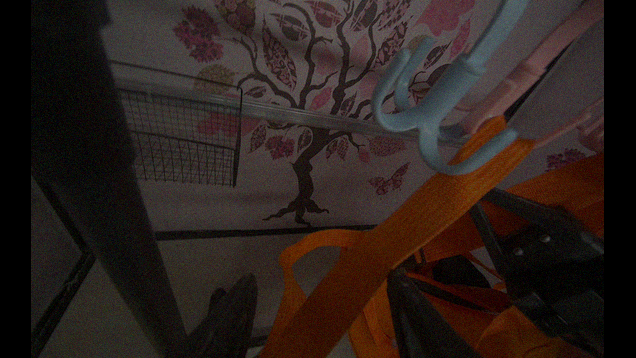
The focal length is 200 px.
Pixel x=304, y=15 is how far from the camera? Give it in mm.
393

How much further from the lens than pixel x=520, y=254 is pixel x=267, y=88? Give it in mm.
291

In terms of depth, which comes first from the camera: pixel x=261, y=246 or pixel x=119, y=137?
pixel x=119, y=137

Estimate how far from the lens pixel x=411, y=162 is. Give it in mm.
774

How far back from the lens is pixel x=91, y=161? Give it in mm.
66

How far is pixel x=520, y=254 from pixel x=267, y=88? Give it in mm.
480

